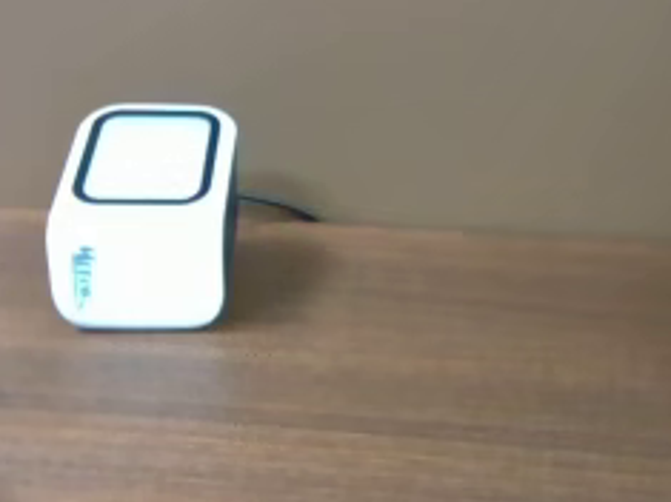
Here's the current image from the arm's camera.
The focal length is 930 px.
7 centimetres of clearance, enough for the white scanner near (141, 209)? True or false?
false
